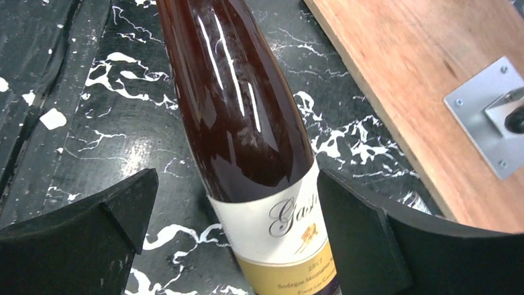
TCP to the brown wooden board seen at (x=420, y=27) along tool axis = 0.208 m
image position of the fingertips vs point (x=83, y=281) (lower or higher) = higher
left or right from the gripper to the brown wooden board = right
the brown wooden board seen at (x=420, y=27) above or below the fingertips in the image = above
